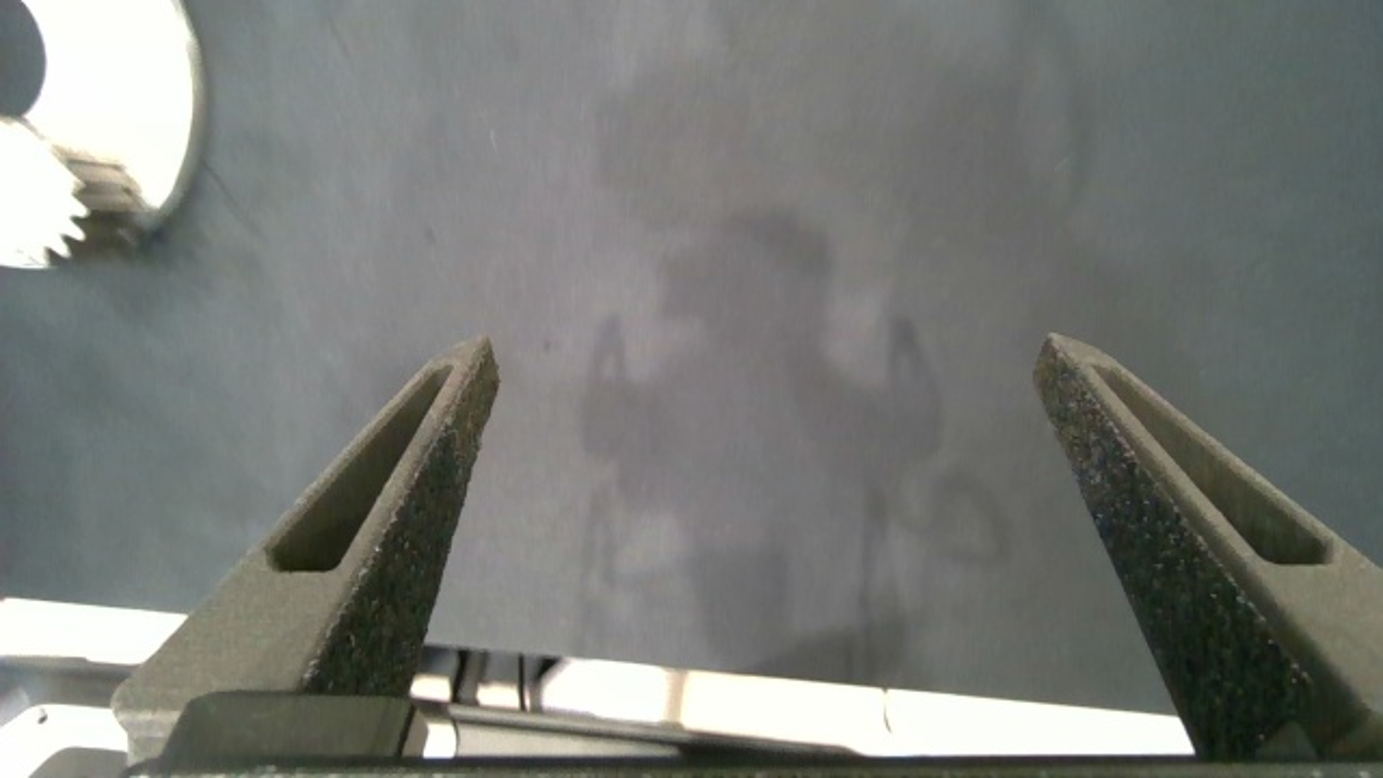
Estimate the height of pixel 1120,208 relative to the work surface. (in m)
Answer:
0.000
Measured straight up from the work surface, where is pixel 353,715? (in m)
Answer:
0.202
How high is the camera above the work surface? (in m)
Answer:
0.256
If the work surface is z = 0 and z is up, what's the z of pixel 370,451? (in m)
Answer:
0.168
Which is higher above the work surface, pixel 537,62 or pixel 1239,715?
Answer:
pixel 1239,715
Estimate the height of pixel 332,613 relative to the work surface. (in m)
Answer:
0.193
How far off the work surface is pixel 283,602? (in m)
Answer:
0.192
